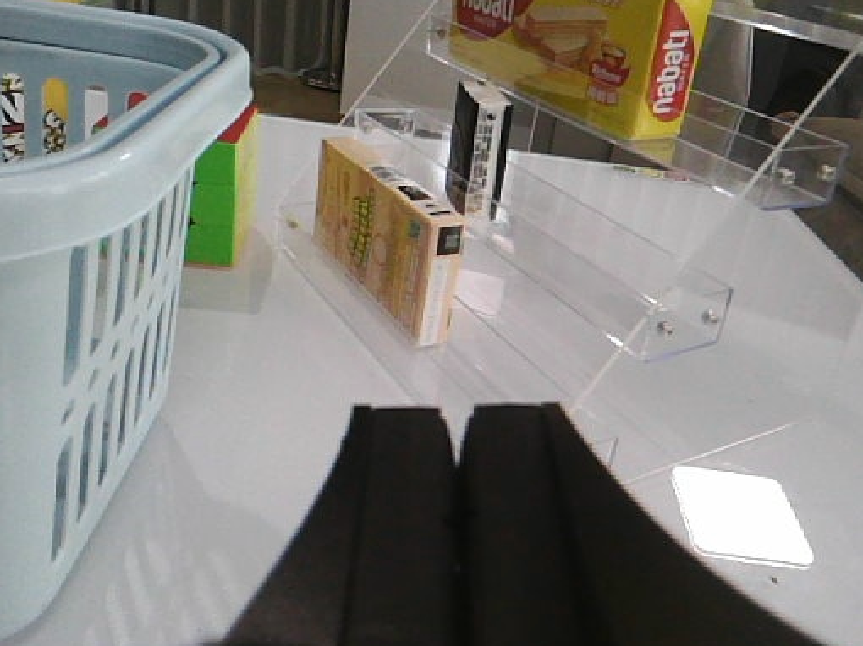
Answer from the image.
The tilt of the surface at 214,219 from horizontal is 87 deg.
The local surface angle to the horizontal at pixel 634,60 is 86 deg.
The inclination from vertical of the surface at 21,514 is 9 deg.
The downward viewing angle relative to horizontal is 30 deg.
